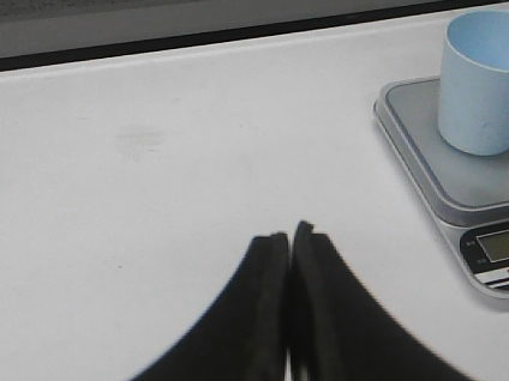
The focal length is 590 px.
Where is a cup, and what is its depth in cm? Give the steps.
Location: (502, 55)
Endpoints: (486, 155), (508, 12)
Apparent span = sqrt((508 - 486)^2 + (155 - 12)^2) = 145 px
Actual span ≈ 10.2 cm
Distance = focal length * actual span / apparent span = 590 * 10.2 / 145 = 41.5 cm
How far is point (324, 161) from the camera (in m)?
0.474
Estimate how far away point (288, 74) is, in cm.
56.4
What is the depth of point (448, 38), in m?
0.396
